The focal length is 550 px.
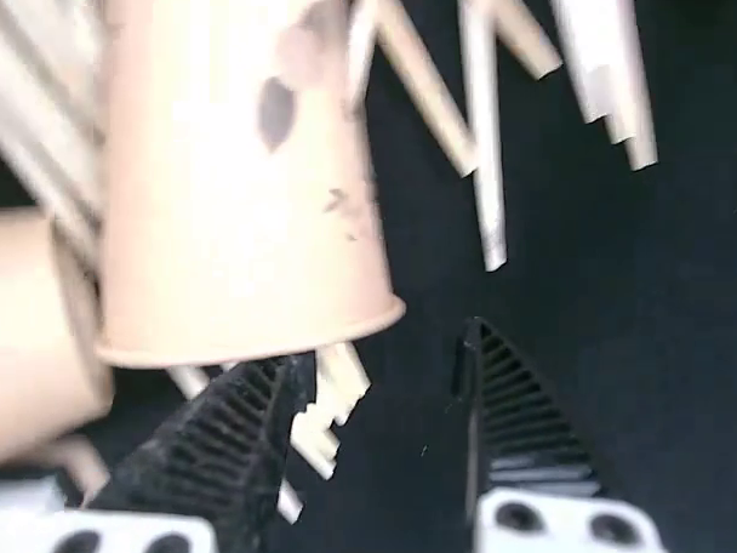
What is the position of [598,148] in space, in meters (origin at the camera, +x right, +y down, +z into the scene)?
(0.087, -0.049, 0.211)

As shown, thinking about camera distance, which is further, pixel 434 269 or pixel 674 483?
pixel 674 483

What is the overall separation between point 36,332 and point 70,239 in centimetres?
4.2

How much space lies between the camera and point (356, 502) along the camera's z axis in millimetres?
218

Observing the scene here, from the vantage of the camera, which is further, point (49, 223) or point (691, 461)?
point (691, 461)

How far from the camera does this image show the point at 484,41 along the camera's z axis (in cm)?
19.0

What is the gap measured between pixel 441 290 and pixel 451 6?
0.10m

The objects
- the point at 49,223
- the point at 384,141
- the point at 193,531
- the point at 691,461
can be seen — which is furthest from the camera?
the point at 691,461

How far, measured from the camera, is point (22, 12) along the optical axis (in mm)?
151

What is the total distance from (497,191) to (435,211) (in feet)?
0.08

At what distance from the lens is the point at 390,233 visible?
0.20 meters

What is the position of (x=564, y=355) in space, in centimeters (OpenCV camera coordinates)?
(8.0, 3.3, 22.8)

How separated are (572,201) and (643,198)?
1.23 inches

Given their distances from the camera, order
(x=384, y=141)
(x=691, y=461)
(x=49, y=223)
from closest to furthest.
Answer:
1. (x=49, y=223)
2. (x=384, y=141)
3. (x=691, y=461)

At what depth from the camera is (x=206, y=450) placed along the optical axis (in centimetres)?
9.4

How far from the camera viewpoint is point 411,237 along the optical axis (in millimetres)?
200

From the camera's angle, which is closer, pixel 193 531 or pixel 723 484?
pixel 193 531

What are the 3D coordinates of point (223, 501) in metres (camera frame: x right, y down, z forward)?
(-0.022, 0.035, 0.086)

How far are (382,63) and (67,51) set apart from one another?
3.74 inches

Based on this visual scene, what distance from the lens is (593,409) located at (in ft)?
0.79

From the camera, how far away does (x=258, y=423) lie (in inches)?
3.98

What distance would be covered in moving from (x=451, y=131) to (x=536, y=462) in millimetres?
129

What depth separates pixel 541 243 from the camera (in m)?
0.21
